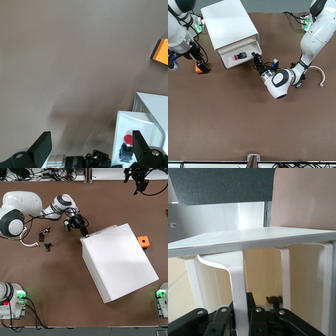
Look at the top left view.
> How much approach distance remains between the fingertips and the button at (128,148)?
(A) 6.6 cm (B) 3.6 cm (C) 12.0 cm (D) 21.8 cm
D
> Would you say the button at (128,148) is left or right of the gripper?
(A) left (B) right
B
